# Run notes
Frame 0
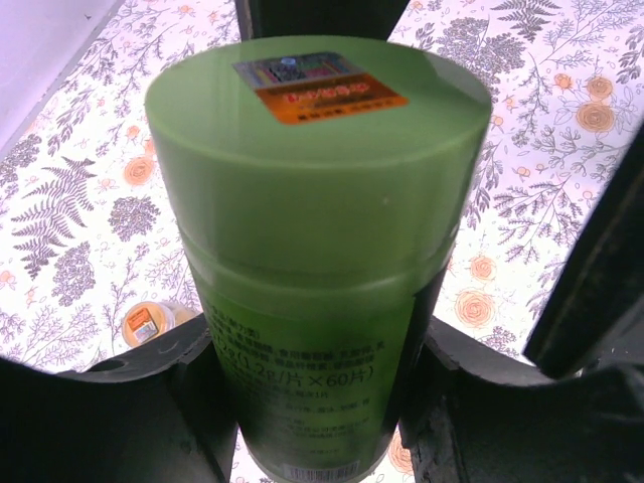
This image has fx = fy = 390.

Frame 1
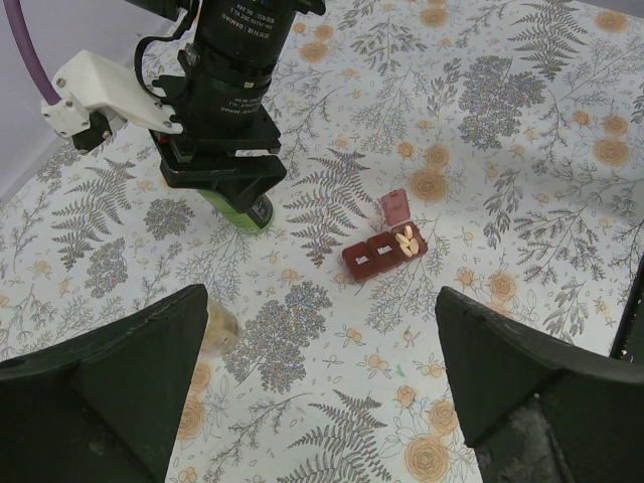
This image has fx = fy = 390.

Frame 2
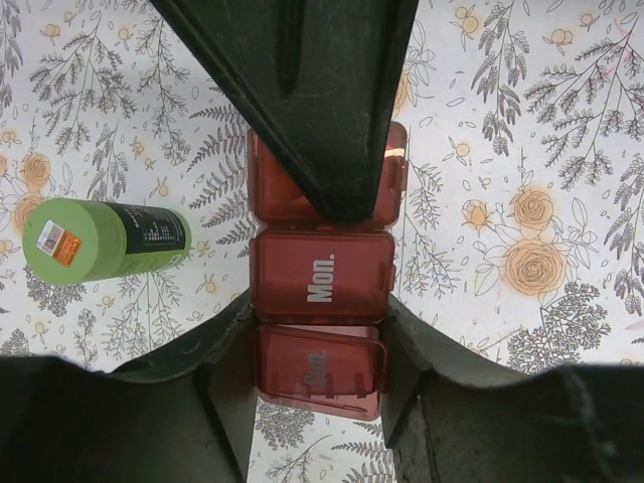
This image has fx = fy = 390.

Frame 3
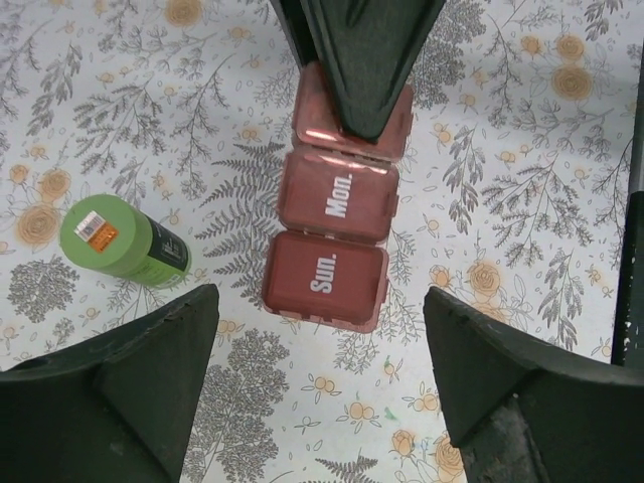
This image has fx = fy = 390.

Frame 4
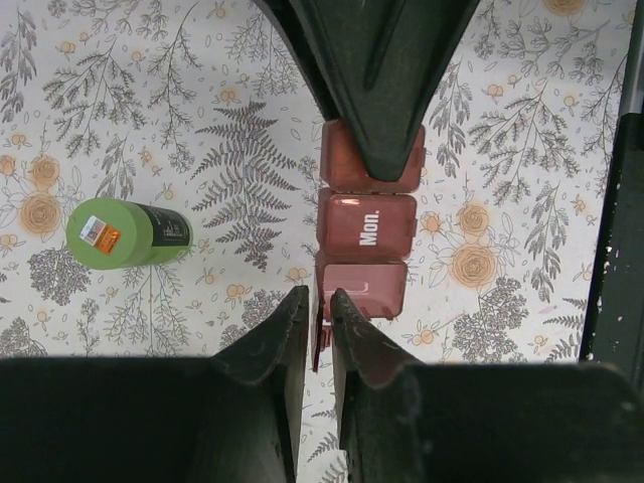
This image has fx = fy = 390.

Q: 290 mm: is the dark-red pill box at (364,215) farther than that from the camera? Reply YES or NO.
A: NO
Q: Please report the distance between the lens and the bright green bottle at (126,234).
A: Depth: 262 mm.
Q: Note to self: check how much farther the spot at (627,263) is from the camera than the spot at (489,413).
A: Approximately 321 mm.
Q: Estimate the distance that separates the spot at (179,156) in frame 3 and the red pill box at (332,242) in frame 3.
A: 296 mm
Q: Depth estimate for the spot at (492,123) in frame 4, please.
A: Looks like 358 mm.
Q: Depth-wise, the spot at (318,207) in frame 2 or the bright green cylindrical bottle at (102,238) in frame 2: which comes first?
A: The spot at (318,207) in frame 2, it seems.
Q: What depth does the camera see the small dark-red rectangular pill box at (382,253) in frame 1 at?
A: 415 mm, roughly.
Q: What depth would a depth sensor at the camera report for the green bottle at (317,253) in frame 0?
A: 49 mm or so.
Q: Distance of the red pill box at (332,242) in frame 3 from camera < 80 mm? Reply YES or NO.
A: NO
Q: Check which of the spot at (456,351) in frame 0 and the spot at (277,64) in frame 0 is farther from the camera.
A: My answer is the spot at (456,351) in frame 0.
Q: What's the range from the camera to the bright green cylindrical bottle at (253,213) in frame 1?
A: I'd say 409 mm.
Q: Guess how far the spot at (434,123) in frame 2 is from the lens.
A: Approximately 286 mm.
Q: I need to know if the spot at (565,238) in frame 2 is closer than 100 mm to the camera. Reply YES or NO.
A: NO
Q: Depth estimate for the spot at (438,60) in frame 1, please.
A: It's roughly 536 mm from the lens.
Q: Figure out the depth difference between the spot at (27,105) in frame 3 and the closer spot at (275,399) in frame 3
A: Around 66 mm, I think.
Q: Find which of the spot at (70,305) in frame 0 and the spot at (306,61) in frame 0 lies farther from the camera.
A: The spot at (70,305) in frame 0.
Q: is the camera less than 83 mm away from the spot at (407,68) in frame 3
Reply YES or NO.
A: NO
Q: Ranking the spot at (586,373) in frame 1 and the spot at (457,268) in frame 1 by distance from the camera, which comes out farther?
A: The spot at (457,268) in frame 1 is farther.
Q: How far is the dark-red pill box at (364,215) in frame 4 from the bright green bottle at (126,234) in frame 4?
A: Roughly 182 mm in a straight line.
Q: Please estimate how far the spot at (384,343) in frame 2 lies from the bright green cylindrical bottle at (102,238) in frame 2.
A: Estimated: 177 mm.
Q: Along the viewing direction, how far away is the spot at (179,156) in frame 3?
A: The spot at (179,156) in frame 3 sits about 375 mm away.
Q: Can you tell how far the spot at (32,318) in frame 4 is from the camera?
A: The spot at (32,318) in frame 4 sits about 374 mm away.
